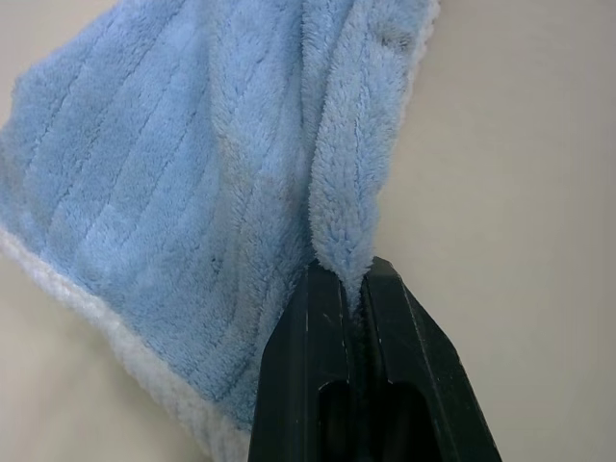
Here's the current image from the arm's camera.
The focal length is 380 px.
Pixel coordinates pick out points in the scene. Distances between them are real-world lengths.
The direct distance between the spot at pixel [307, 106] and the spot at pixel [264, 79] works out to 1.5cm.
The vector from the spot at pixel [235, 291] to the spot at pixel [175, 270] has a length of 1.9cm.
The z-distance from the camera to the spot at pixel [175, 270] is 9.9cm.
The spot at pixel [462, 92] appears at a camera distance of 10.0cm.
